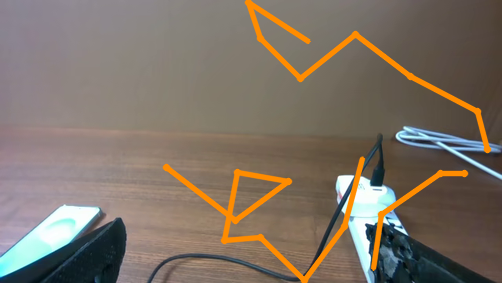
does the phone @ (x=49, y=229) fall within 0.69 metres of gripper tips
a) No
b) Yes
b

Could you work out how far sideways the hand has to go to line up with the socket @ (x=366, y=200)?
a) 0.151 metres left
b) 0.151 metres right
b

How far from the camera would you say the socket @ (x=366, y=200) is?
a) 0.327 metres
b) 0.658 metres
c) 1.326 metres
a

